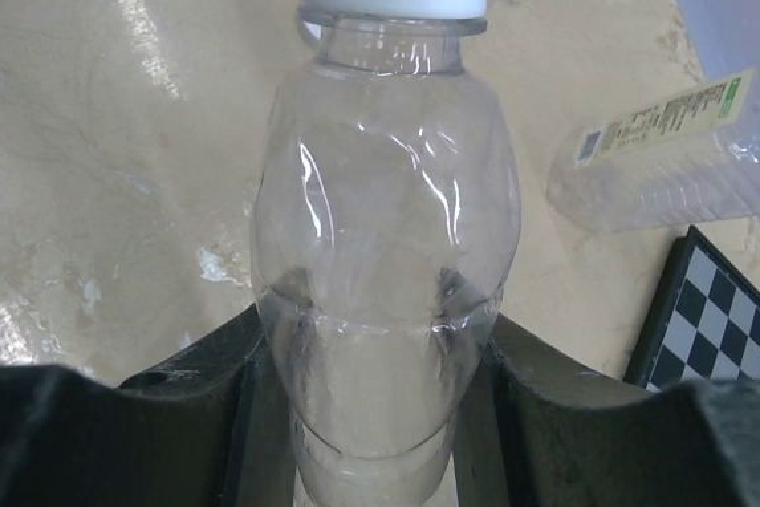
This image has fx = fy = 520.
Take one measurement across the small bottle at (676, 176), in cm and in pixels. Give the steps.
True size ≈ 9.2 cm
Endpoints: (667, 98), (682, 223)
Size in pixels = √((682 − 667)² + (223 − 98)²) = 126 px
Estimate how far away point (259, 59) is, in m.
0.359
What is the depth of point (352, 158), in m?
0.080
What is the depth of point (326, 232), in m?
0.080
